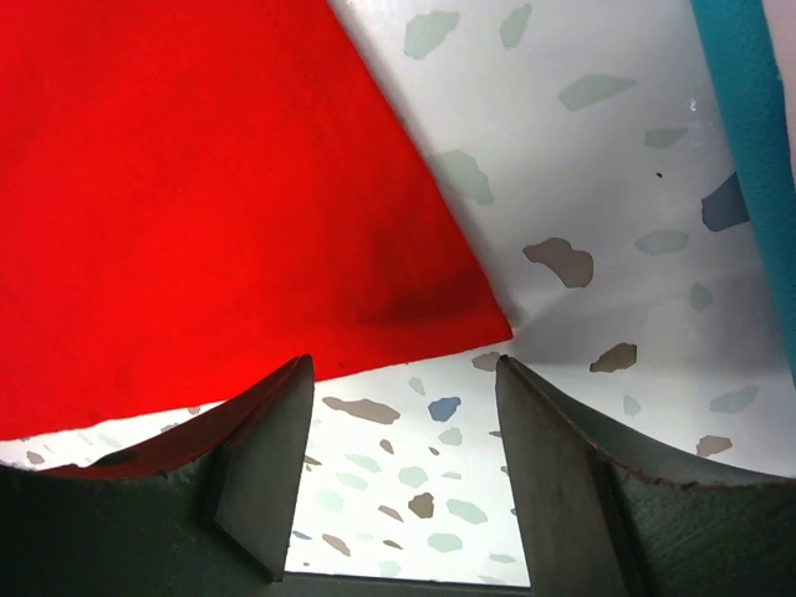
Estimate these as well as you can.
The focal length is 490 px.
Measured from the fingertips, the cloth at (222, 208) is 0.075 m away.
